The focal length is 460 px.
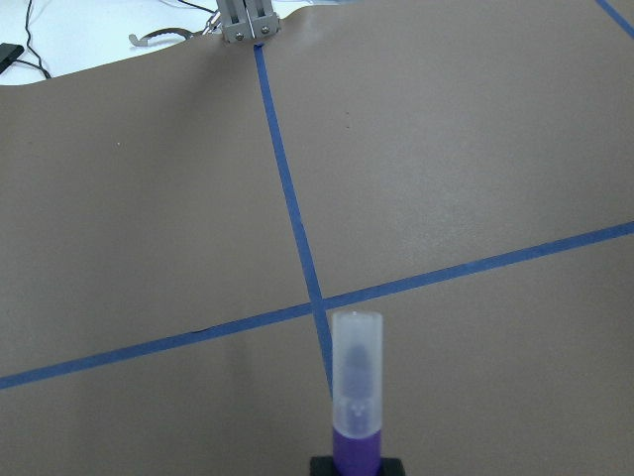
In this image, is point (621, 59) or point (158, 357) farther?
point (621, 59)

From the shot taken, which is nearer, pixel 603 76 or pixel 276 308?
pixel 276 308

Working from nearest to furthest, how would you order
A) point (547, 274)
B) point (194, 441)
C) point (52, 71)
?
point (194, 441) → point (547, 274) → point (52, 71)

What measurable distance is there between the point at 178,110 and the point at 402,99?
0.25 meters

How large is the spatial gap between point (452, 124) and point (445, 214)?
0.358 feet

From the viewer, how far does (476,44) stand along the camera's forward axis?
1.674 feet

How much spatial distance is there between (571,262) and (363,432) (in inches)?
11.22

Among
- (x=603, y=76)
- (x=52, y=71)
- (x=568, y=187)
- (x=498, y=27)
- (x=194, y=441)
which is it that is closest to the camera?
(x=194, y=441)

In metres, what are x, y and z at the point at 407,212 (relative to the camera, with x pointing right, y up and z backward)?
(0.079, 0.021, -0.401)

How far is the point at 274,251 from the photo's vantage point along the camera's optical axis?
0.40 m

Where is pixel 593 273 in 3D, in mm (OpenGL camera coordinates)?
(212, -28, -349)

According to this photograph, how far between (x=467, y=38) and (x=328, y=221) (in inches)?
11.31

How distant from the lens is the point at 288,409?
324mm

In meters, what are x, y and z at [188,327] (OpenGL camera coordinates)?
(-0.104, -0.074, -0.370)

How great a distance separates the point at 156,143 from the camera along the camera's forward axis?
492mm

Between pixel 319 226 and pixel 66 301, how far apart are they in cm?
23.0

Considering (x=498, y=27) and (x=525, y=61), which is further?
(x=498, y=27)

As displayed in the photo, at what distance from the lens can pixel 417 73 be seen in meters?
0.50

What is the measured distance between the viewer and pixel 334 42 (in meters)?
0.55

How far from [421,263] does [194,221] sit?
0.689ft

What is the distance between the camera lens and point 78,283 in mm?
407

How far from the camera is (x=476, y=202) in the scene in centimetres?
39.7

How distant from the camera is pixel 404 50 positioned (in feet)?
1.71
